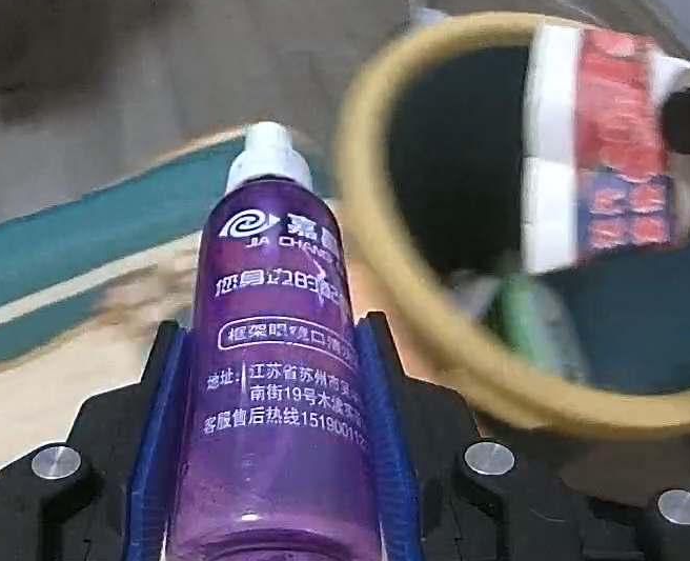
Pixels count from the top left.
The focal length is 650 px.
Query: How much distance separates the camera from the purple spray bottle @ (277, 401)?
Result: About 9.3 cm.
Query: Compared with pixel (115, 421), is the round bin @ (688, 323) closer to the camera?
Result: No.
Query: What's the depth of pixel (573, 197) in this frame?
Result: About 21.5 cm.
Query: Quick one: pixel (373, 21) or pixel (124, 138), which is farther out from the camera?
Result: Pixel (373, 21).
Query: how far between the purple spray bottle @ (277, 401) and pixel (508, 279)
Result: About 39.9 cm.
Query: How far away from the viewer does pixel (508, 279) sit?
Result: About 46.9 cm.
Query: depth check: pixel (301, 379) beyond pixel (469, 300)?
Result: No.
